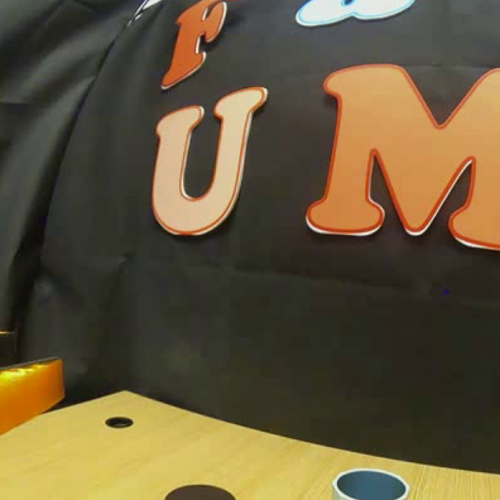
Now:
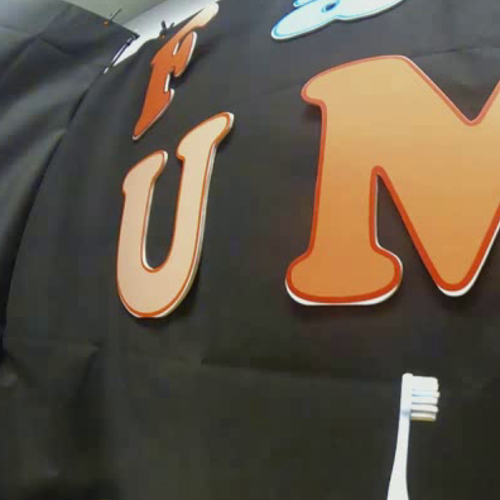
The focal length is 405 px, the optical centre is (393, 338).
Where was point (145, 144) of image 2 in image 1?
[177, 96]
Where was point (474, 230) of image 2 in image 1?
[431, 197]
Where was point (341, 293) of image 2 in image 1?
[343, 227]
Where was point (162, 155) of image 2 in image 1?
[198, 111]
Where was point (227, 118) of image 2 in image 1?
[262, 91]
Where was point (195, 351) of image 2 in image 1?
[229, 260]
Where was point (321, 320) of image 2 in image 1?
[328, 243]
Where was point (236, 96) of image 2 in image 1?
[265, 71]
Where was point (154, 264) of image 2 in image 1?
[193, 195]
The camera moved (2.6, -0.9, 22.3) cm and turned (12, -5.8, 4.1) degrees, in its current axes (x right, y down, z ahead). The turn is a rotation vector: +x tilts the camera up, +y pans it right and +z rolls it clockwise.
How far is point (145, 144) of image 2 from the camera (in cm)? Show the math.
Same point in image 1: (177, 96)
Lens distortion: too large to triangulate
Depth by eye ≈ 54.2 cm
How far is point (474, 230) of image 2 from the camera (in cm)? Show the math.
Same point in image 1: (431, 197)
Lens distortion: too large to triangulate
Depth by eye ≈ 31.8 cm
